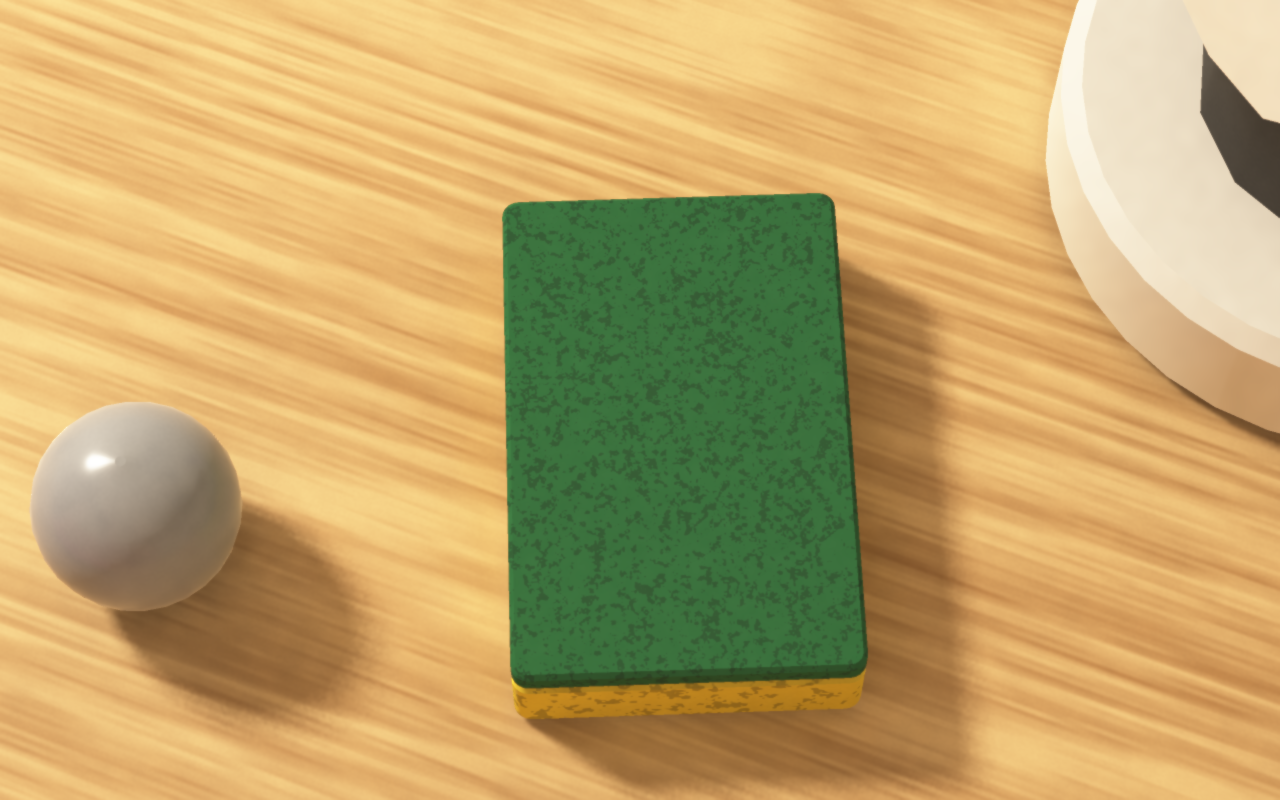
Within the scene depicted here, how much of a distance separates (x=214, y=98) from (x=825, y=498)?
0.18 m

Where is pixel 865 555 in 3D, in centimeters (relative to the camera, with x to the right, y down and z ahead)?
(4.7, 3.3, 63.4)

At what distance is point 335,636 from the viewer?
62.6 cm

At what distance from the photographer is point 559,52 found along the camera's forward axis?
690 millimetres

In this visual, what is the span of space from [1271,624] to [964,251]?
0.11 metres

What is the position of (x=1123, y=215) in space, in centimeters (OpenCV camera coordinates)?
(10.1, -3.9, 63.1)

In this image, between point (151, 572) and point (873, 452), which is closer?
point (151, 572)

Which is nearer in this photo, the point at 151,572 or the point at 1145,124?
the point at 151,572

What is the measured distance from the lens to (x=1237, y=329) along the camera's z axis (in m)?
0.62

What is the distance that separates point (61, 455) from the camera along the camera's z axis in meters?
0.60

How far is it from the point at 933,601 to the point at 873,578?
1.3 cm

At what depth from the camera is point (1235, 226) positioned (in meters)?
0.63

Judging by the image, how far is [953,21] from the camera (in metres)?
0.69

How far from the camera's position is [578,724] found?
61.8cm

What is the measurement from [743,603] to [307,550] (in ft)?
0.32

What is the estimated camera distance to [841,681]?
1.981ft

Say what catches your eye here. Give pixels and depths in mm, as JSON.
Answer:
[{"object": "ball", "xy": [135, 506], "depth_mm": 595}]

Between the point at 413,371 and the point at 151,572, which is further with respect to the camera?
the point at 413,371
